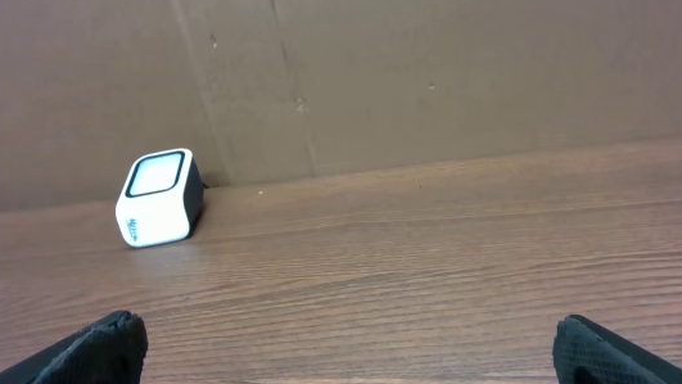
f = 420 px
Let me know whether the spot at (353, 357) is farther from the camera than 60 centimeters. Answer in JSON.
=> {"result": false}
